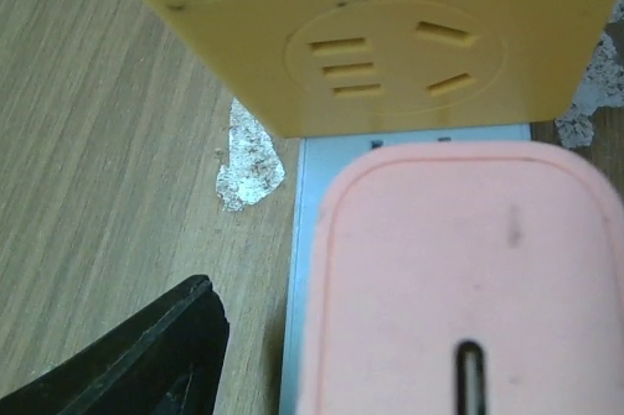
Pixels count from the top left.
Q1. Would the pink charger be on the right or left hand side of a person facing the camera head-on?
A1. left

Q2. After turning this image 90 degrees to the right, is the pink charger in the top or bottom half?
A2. bottom

